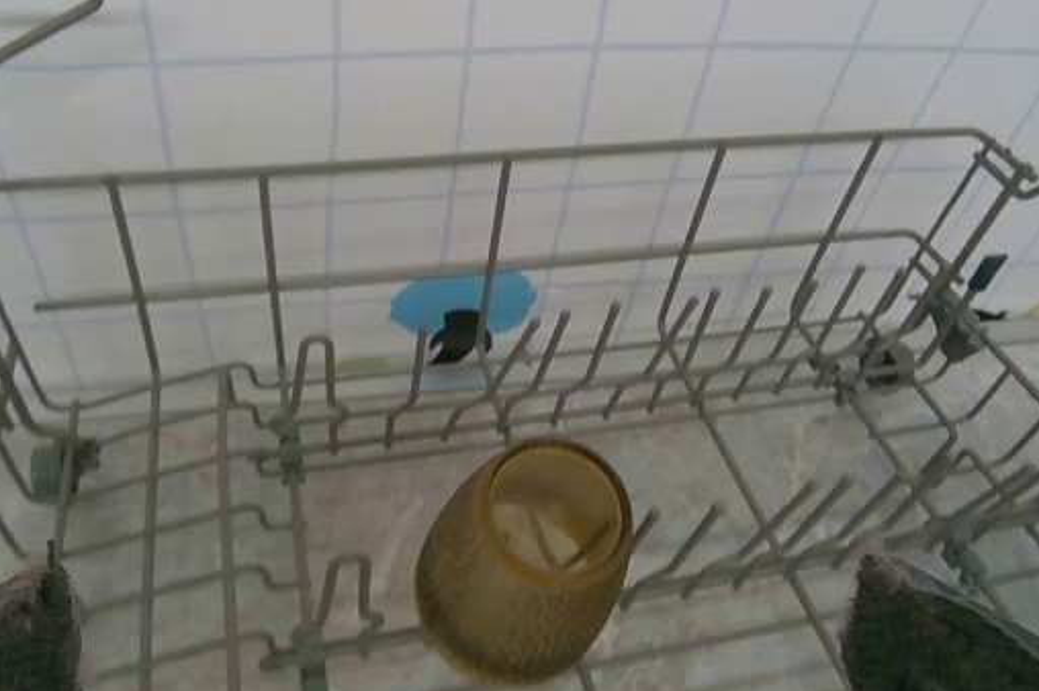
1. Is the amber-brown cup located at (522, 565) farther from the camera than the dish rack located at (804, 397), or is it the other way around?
dish rack
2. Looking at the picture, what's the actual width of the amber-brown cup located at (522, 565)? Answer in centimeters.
6.3
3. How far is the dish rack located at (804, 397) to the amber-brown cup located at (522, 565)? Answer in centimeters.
30.3
